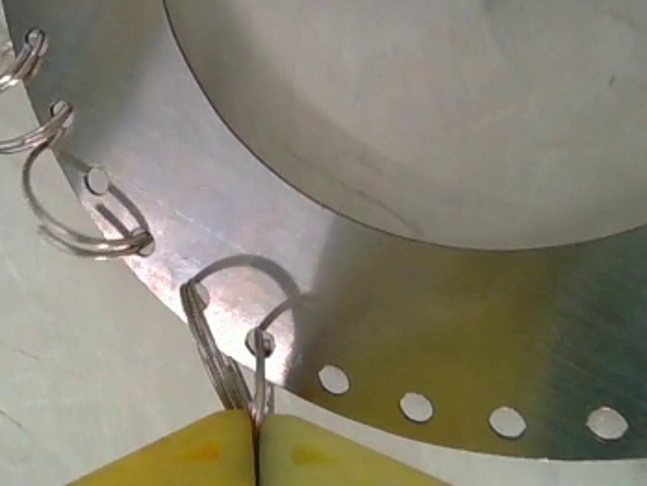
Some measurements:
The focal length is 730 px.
Query: distance from camera to point <436, 238>?
Result: 10.6 centimeters
Query: How much distance separates the camera from point <464, 47>?
Result: 9.7 centimeters
Query: Is point <646, 366> nearer than 7 centimeters to the camera or not? Yes or no?
Result: no
Query: Could you estimate how far point <316, 262> is from the camera?
Result: 10.6 centimeters
